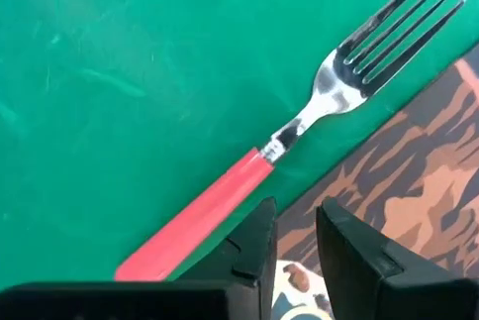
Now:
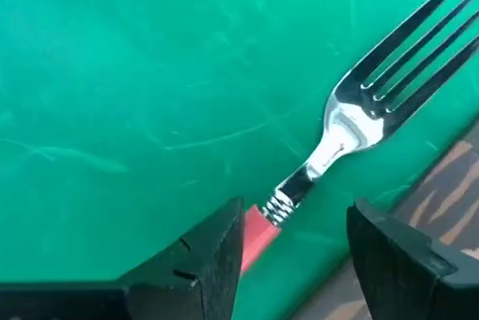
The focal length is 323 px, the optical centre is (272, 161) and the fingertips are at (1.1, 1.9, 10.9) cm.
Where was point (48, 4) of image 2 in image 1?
out of view
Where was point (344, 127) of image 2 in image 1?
[330, 92]
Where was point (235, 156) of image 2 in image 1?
[240, 99]
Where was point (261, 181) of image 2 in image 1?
[259, 122]
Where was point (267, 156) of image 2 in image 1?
[265, 99]
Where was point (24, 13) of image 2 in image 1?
out of view
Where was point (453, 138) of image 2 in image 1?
[399, 108]
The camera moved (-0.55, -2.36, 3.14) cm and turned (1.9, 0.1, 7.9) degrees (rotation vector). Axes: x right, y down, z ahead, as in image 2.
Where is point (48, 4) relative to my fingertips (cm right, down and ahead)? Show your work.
Match in image 1: out of view, so can't triangulate
Estimated depth ~ 12.0 cm
Right of the camera = (x - centre x) * depth / focal length = (48 - 272) * 12.0 / 323 = -8.3 cm
Down from the camera = (y - centre y) * depth / focal length = (4 - 161) * 12.0 / 323 = -5.8 cm
Offset = (right, down, depth) - fingertips = (-8.3, -5.8, 12.0) - (1.1, 1.9, 10.9) = (-9.4, -7.7, 1.1) cm
Would closing now pinch that exact spot? no
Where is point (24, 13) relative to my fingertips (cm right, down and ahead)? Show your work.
Match in image 1: out of view, so can't triangulate
Estimated depth ~ 12.0 cm
Right of the camera ~ -9.4 cm
Down from the camera ~ -5.6 cm
Offset = (right, down, depth) - fingertips = (-9.4, -5.6, 12.0) - (1.1, 1.9, 10.9) = (-10.5, -7.5, 1.1) cm
Would closing now pinch that exact spot? no
